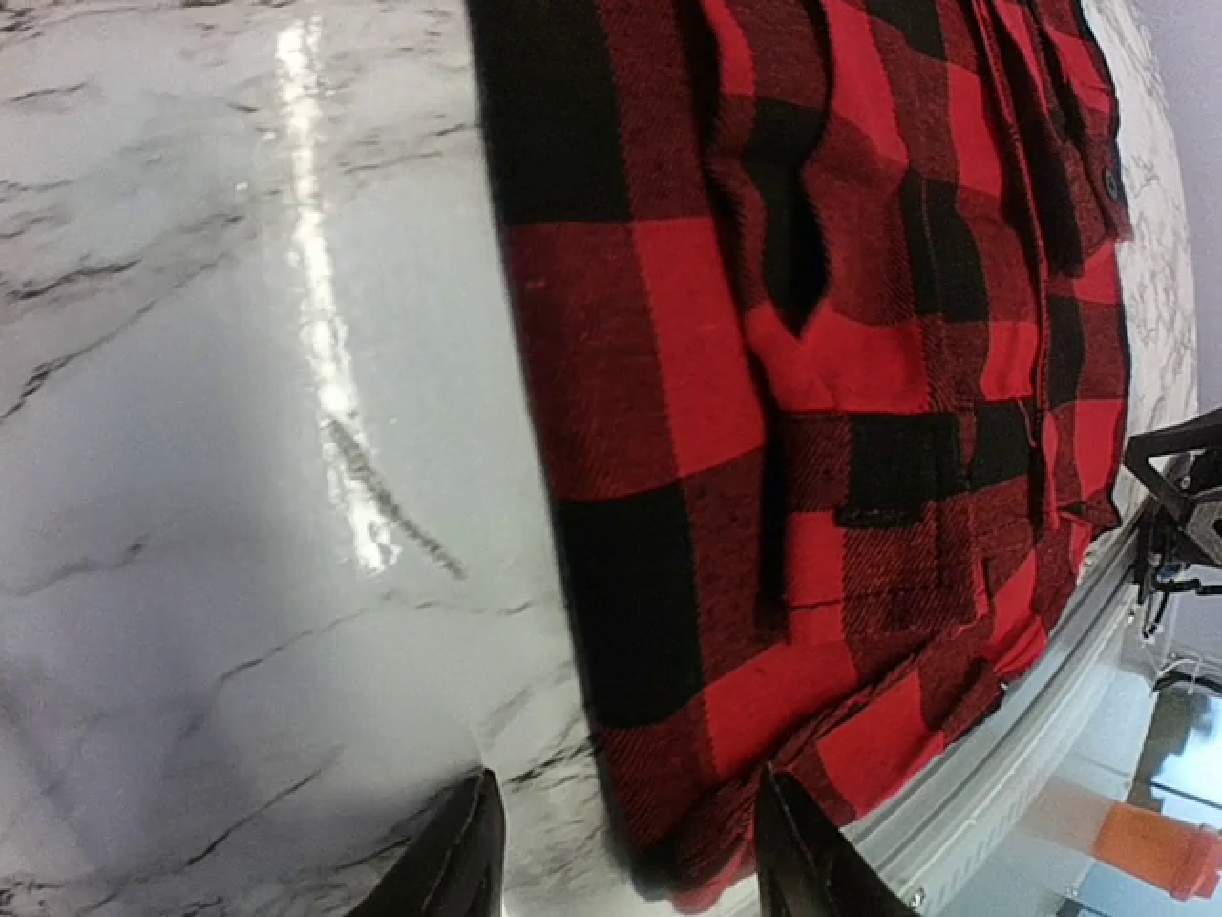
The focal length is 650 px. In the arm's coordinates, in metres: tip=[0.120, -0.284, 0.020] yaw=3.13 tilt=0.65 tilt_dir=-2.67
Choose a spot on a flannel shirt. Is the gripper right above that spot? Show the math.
Flannel shirt: at (812, 230)
Where the gripper would land: (581, 763)
Offset right in the picture: about 0.044 m
Offset up in the picture: about 0.093 m
Picture right, in the arm's axes = (cos(yaw), sin(yaw)) = (cos(3.13), sin(3.13)) = (-1.000, 0.012)
Picture up, in the arm's axes = (-sin(yaw), cos(yaw)) = (-0.012, -1.000)
Move = offset right * picture right + offset up * picture up = 0.044 * (-1.000, 0.012) + 0.093 * (-0.012, -1.000) = (-0.045, -0.092) m
Goal = tip + move = (0.120, -0.284) + (-0.045, -0.092) = (0.075, -0.376) m
Length of the move = sqrt((-0.045)^2 + (-0.092)^2) = 0.102 m
Lined up (within 0.02 m)? 0.102 >= 0.02, so no
